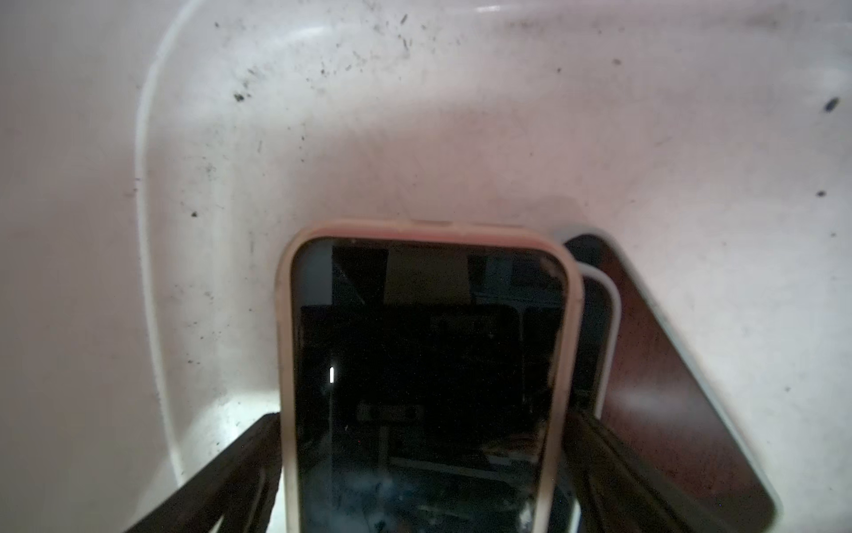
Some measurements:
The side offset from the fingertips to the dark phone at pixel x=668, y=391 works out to 95 mm right.
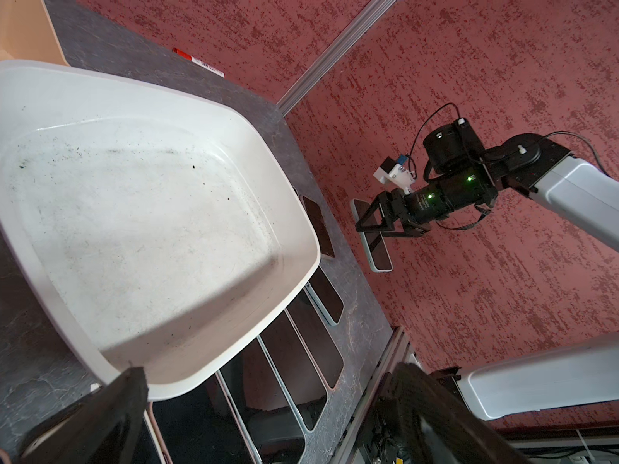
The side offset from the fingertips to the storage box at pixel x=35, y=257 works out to 140 mm left.
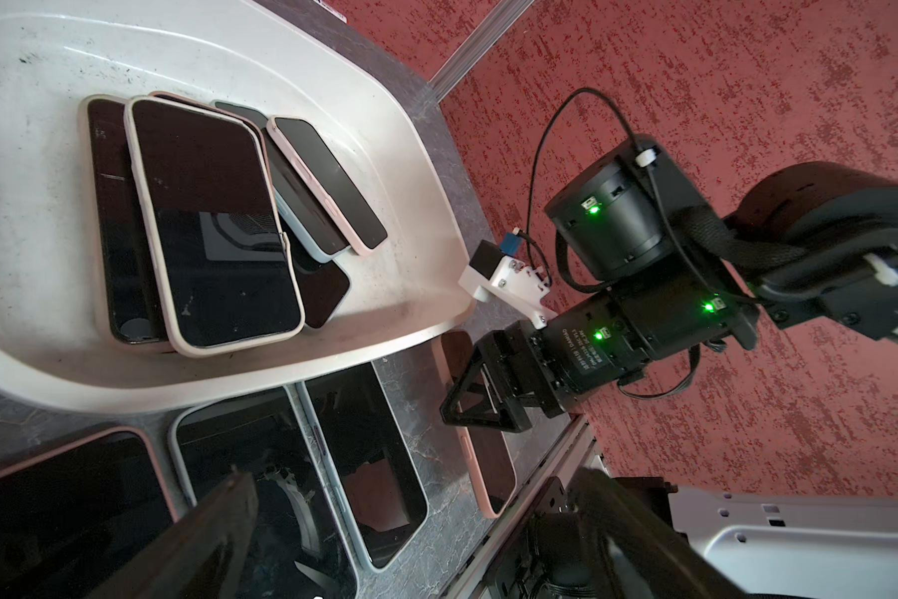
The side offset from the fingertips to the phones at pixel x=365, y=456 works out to 39 mm left.
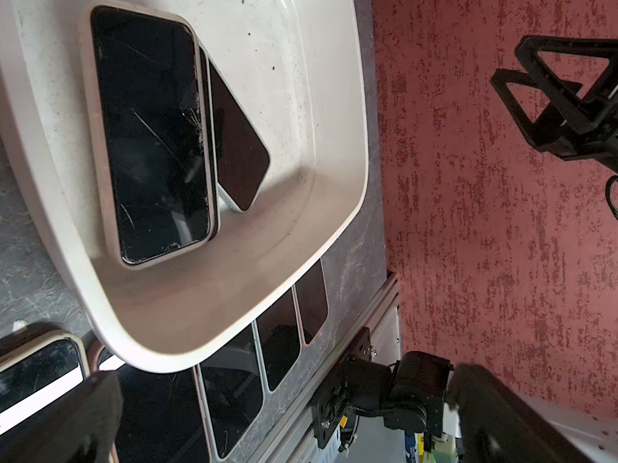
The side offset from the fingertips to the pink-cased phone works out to 90 mm left.
